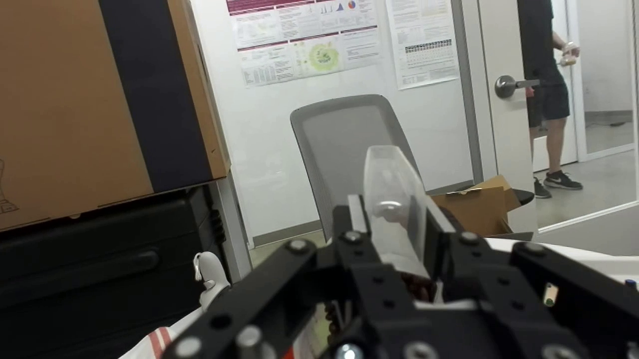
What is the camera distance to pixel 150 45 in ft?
2.559

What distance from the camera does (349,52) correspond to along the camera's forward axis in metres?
2.504

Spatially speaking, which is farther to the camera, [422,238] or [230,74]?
[230,74]

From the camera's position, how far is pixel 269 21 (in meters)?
2.404

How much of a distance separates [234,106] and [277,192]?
2.177ft

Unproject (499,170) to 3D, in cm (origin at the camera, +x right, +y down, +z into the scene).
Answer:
(71.8, -3.8, 145.6)

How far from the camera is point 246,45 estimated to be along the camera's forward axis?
7.887 feet

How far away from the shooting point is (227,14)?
2.361 metres

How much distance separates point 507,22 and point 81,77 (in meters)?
1.422

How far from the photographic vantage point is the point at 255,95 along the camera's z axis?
246.4cm

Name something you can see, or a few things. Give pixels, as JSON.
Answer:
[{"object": "clear handle", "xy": [387, 174]}]

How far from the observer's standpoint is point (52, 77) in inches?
29.31

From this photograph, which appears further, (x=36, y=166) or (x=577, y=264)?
(x=36, y=166)

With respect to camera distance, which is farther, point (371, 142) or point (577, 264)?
point (371, 142)

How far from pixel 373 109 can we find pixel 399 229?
4.059 ft

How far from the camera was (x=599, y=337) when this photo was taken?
0.099 m

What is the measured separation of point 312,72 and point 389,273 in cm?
251.2

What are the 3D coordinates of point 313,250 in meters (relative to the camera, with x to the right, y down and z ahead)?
(-0.002, 0.023, 0.120)
